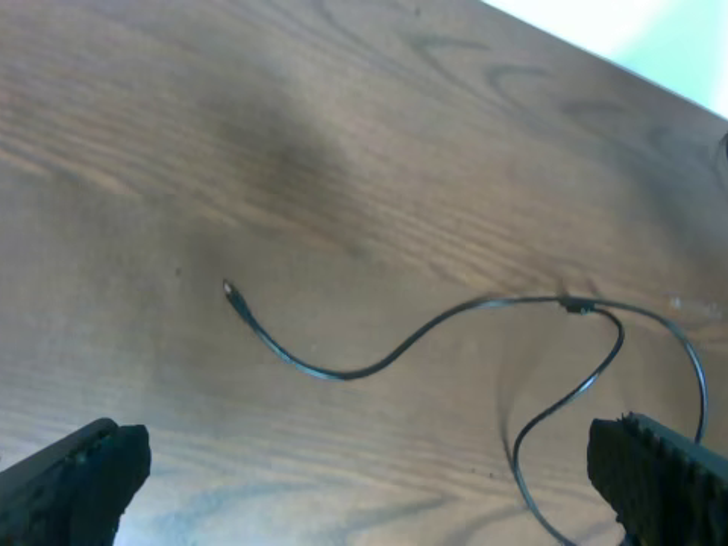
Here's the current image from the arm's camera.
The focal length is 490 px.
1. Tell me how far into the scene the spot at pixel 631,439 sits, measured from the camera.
8.4 cm.
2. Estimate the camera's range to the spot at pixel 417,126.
47.8 cm.
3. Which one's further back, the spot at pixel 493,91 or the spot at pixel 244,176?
The spot at pixel 493,91.
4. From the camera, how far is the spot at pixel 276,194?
40.6 cm.
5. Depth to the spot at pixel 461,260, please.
45.6 cm.
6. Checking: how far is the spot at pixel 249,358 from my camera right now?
36.4 cm.
